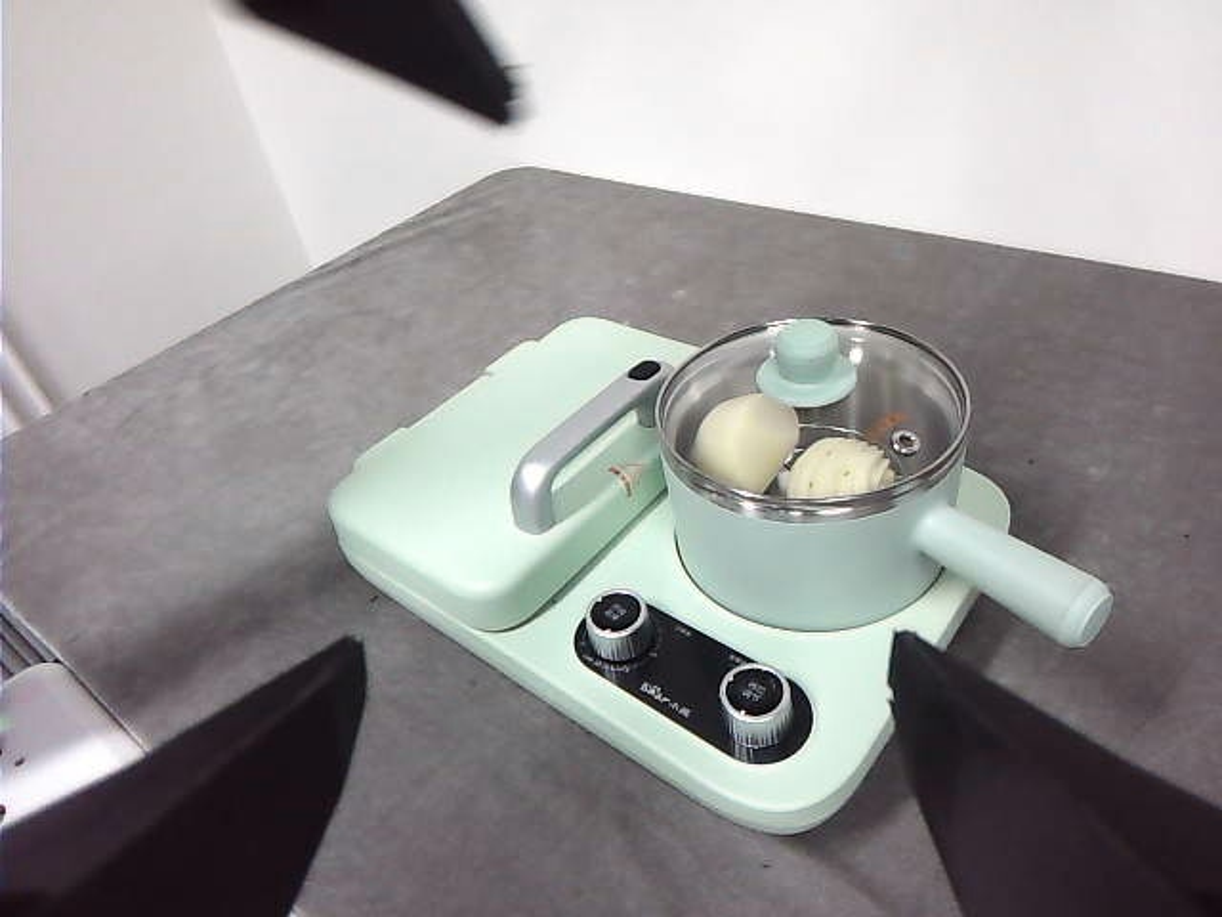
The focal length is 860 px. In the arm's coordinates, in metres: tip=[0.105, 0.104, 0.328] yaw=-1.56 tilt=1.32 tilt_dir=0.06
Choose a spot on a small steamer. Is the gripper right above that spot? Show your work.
Small steamer: at (810, 543)
Going straight down, the gripper lands: below the picture
Error right in the picture ≈ 0.053 m
Error up in the picture ≈ 0.219 m
Picture right, in the arm's axes = (cos(yaw), sin(yaw)) = (cos(-1.56), sin(-1.56)) = (0.011, -1.000)
Picture up, in the arm's axes = (-sin(yaw), cos(yaw)) = (1.000, 0.011)
Move = error right · picture right + error up · picture up = 0.053 · (0.011, -1.000) + 0.219 · (1.000, 0.011) = (0.220, -0.051) m
Goal = tip + move = (0.105, 0.104) + (0.220, -0.051) = (0.325, 0.053) m
Distance to move = √(0.220² + (-0.051)²) = 0.226 m
Lined up (within 0.02 m)? 0.226 ≥ 0.02, so no
